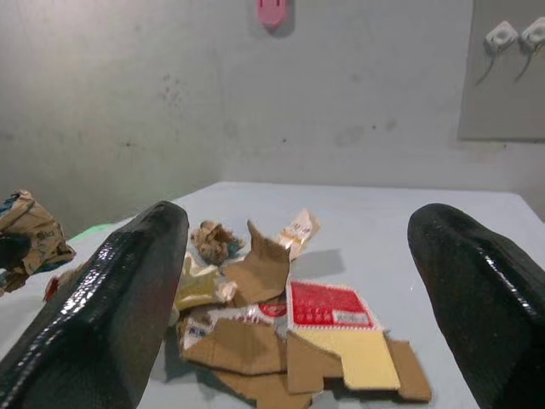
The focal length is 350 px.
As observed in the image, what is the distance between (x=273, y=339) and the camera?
12.67 inches

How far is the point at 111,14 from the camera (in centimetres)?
105.1

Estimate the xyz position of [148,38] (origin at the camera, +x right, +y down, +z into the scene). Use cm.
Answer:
(-35.3, -47.9, 101.9)

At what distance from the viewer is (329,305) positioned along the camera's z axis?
34.3cm

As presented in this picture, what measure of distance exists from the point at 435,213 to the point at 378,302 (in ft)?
1.075

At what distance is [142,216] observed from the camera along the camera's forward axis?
0.290 feet

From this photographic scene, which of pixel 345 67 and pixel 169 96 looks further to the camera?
pixel 169 96

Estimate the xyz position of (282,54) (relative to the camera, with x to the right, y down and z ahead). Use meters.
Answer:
(0.038, -0.379, 0.891)

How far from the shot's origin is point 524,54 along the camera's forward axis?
69.3cm

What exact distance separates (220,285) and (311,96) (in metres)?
0.678

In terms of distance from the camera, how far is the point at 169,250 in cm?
8.6

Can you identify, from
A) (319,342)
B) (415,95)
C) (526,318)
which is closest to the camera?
(526,318)

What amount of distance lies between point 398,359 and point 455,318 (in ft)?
0.796

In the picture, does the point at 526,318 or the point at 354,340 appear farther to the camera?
the point at 354,340

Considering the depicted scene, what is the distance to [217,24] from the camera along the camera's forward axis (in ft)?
3.038

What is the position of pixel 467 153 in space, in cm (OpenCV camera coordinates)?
(48.6, -11.3, 82.7)

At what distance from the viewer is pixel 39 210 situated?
0.974 feet

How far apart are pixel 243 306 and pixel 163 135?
84.0 centimetres

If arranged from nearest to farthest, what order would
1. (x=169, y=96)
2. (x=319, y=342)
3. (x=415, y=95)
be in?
(x=319, y=342) → (x=415, y=95) → (x=169, y=96)

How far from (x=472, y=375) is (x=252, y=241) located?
0.389 metres

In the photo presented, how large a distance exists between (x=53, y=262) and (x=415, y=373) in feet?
1.083

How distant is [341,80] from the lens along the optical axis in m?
0.868

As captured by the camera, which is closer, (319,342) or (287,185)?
(319,342)
